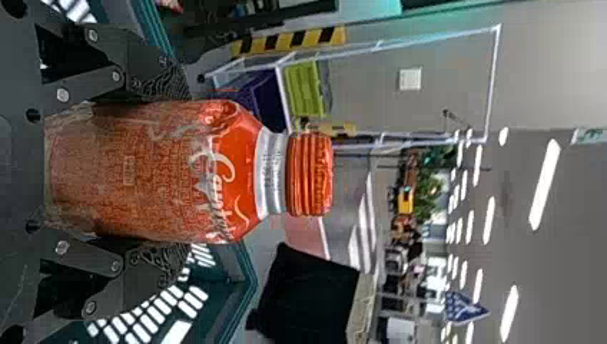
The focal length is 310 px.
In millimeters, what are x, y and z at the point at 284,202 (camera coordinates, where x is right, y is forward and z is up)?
(-9, 142, -15)

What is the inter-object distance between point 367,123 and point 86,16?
1963 mm

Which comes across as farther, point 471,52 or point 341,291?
point 341,291

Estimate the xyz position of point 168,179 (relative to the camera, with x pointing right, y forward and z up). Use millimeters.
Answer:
(-55, 125, -4)

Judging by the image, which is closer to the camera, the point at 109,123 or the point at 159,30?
the point at 109,123

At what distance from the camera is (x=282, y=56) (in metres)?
2.023

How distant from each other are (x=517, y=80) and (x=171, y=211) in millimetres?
2072

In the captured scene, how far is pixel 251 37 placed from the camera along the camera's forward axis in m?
2.125

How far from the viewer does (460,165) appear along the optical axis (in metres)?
6.982

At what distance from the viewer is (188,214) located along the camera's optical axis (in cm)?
12.7

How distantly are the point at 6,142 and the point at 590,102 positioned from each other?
2269 millimetres

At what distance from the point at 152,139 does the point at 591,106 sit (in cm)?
223.8

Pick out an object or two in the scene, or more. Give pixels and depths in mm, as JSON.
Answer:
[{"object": "orange bottle", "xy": [158, 172], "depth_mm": 127}]

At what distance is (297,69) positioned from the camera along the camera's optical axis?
1773 millimetres

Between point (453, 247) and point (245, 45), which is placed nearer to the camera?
point (245, 45)

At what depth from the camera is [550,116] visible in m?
1.741

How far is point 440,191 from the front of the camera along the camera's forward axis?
6.720 m

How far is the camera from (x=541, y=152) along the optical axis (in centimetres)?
383.1
